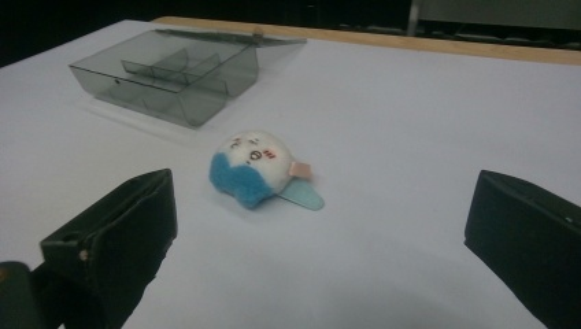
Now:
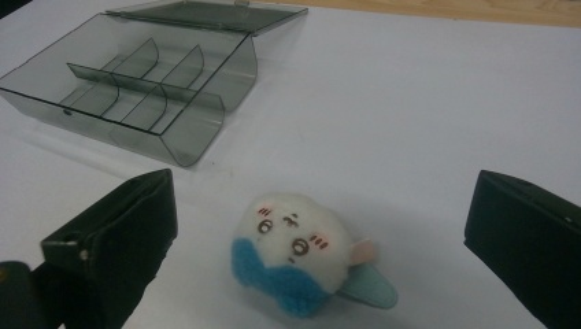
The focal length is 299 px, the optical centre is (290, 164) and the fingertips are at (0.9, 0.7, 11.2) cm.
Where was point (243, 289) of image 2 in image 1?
[215, 194]
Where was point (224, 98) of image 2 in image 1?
[228, 84]
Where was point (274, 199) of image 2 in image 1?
[246, 132]
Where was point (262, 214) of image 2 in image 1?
[235, 140]
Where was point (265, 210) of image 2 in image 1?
[238, 139]
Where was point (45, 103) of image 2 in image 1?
[102, 75]
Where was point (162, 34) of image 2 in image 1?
[193, 49]
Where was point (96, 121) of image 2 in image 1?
[135, 86]
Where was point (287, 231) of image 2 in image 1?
[249, 146]
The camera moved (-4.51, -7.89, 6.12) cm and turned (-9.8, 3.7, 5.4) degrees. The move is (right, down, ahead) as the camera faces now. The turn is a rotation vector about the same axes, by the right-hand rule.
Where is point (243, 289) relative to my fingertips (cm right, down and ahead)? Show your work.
In image 1: (215, 194)
Lens distortion: small
Without the rotation = (215, 194) rotated by (9.8, -3.7, -5.4) degrees = (195, 151)
Disparity in y = 151 - 289 = -138 px
Pixels from centre = 151 - 164 = -13 px
Depth = (focal length · move down - pixels from centre · move ahead) / disparity = (299 · (-7.89) - (-13) · 6.12) / (-138) = (-2359.11 - (-79.56)) / (-138) = -2279.55 / (-138) = 16.5 cm
Right of the camera = (x - centre x) · depth / focal length = (243 - 290) · 16.5 / 299 = -2.6 cm
Down from the camera = (y - centre y) · depth / focal length = (289 - 164) · 16.5 / 299 = 6.9 cm
Offset = (right, down, depth) - fingertips = (-2.6, 6.9, 16.5) - (0.9, 0.7, 11.2) = (-3.5, 6.2, 5.3) cm
Would closing now pinch that exact spot? no
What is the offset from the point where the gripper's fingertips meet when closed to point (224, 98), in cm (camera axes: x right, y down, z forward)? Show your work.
In image 1: (228, 84)
Lens distortion: small
Without the rotation = (228, 84) rotated by (9.8, -3.7, -5.4) degrees = (193, 32)
Disparity in y = 32 - 98 = -66 px
Pixels from centre = 32 - 164 = -132 px
Depth = (focal length · move down - pixels from centre · move ahead) / disparity = (299 · (-7.89) - (-132) · 6.12) / (-66) = (-2359.11 - (-807.84)) / (-66) = -1551.27 / (-66) = 23.5 cm
Right of the camera = (x - centre x) · depth / focal length = (224 - 290) · 23.5 / 299 = -5.2 cm
Down from the camera = (y - centre y) · depth / focal length = (98 - 164) · 23.5 / 299 = -5.2 cm
Offset = (right, down, depth) - fingertips = (-5.2, -5.2, 23.5) - (0.9, 0.7, 11.2) = (-6.1, -5.9, 12.3) cm
Would closing now pinch that exact spot? no
